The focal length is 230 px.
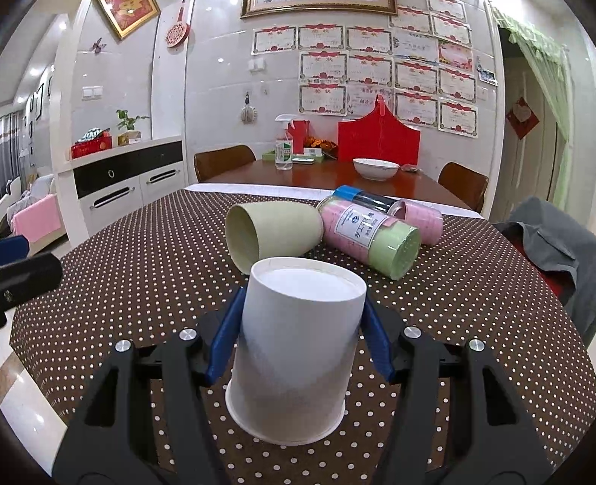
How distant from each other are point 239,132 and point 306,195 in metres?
1.04

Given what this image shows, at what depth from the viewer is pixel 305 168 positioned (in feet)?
2.90

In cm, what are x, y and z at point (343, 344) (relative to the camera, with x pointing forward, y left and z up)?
(8.6, -1.8, -4.1)

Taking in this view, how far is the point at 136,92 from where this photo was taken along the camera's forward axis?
111.4 cm

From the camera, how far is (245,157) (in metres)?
1.08

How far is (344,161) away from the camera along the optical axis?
3.593 ft

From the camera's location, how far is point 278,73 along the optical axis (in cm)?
109.6

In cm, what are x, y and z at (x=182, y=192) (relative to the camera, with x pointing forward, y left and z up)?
(57.3, 31.9, 13.5)

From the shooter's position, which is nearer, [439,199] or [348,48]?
[439,199]

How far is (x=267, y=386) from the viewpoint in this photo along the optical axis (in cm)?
8.7

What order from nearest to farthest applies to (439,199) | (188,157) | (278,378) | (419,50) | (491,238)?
1. (278,378)
2. (491,238)
3. (439,199)
4. (419,50)
5. (188,157)

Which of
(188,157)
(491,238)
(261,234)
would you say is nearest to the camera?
(261,234)

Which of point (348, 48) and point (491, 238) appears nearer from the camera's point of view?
point (491, 238)

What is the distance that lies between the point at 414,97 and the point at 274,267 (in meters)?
1.38

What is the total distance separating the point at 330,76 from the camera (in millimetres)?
1049

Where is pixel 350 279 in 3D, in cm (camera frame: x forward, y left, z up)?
(10.4, -2.4, -1.7)

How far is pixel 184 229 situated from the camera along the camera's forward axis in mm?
368

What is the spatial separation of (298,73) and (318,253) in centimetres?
124.1

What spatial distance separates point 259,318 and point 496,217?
256.0 cm

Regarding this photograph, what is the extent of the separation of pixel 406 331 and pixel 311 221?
0.688 ft

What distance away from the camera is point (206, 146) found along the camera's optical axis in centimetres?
140.3

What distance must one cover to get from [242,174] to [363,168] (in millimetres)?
411

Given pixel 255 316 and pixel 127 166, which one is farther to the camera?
pixel 127 166
